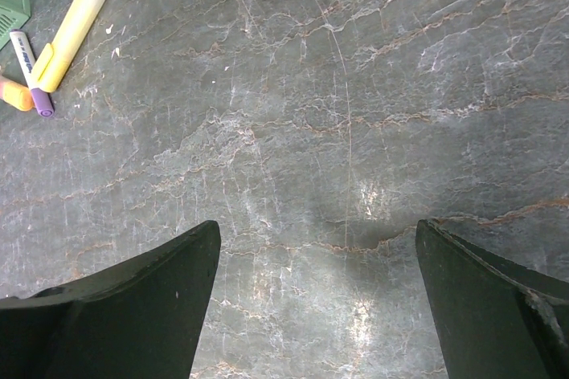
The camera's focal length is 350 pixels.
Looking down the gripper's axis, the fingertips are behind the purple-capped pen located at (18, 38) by eleven inches.
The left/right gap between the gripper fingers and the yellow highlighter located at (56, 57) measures nine inches left.
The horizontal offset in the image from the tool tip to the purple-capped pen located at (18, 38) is thirteen inches left.
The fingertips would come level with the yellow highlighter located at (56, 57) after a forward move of eight inches.
